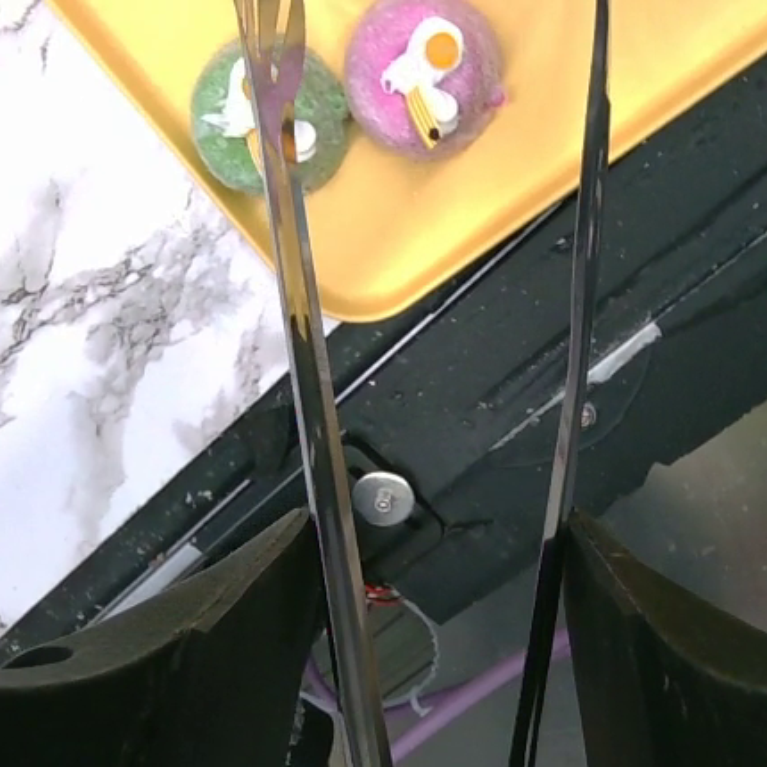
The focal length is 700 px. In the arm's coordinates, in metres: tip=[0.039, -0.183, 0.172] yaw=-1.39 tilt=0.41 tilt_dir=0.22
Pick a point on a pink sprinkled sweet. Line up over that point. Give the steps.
Pink sprinkled sweet: pixel (396, 31)
Spot straight below the gripper: (463, 306)
Offset right in the picture ≈ -0.019 m
Offset up in the picture ≈ 0.100 m
Picture right, in the arm's axes = (cos(yaw), sin(yaw)) = (cos(-1.39), sin(-1.39)) = (0.180, -0.984)
Picture up, in the arm's axes = (-sin(yaw), cos(yaw)) = (0.984, 0.180)
Move = offset right × picture right + offset up × picture up = -0.019 × (0.180, -0.984) + 0.100 × (0.984, 0.180) = (0.095, 0.037) m
New position = tip + move = (0.039, -0.183) + (0.095, 0.037) = (0.134, -0.146) m
Distance to move = √(0.095² + 0.037²) = 0.102 m
Lined up already (within 0.02 m)? 0.102 ≥ 0.02, so no
